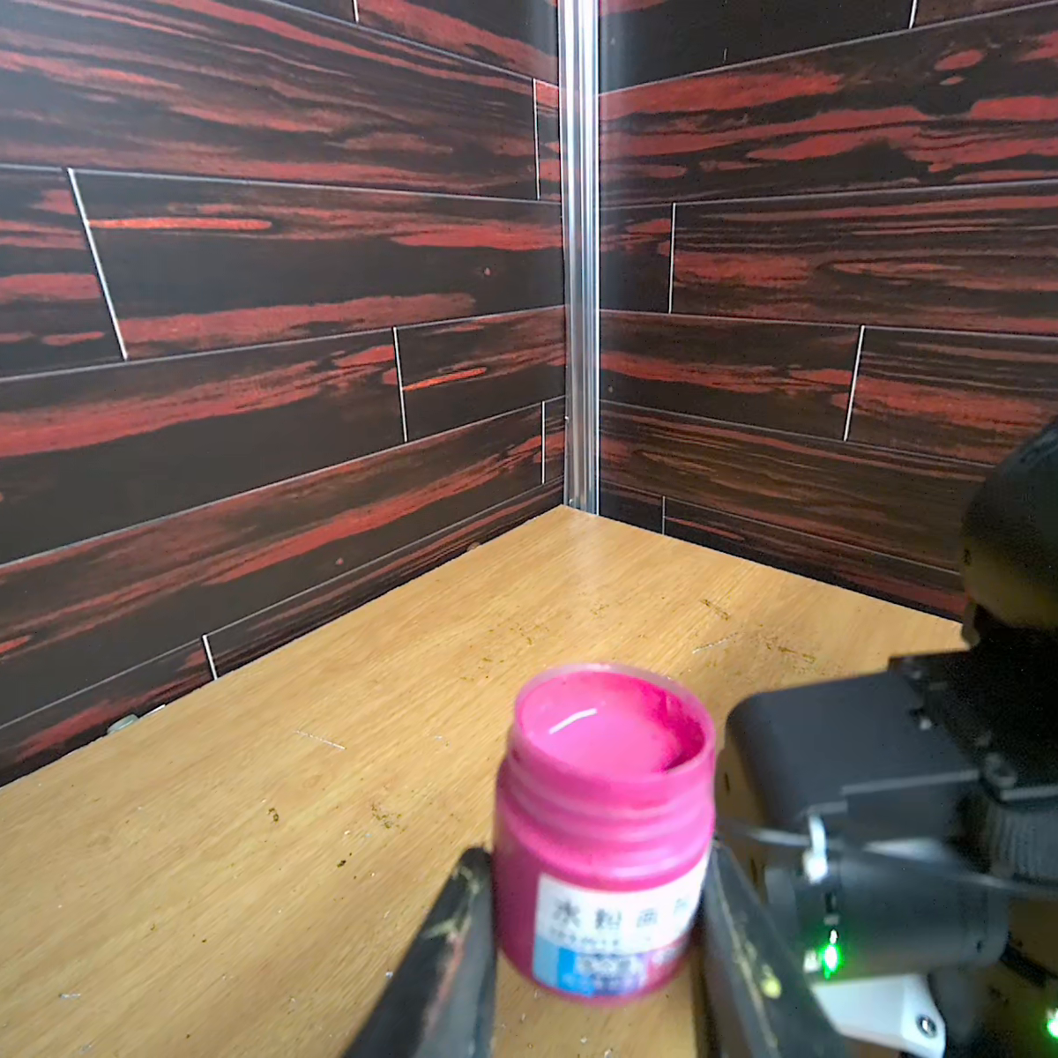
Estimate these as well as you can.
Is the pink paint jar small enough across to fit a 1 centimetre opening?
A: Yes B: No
B
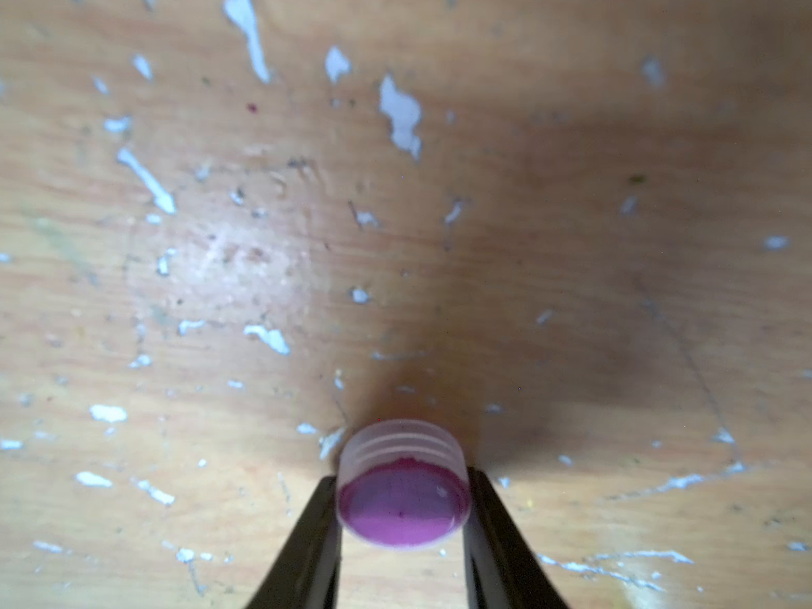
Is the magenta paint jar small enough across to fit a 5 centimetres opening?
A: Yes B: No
A
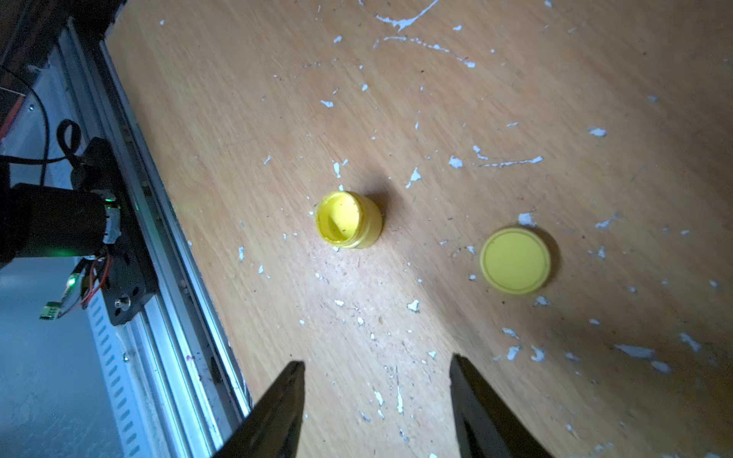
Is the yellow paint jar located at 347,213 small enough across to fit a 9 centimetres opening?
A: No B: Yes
B
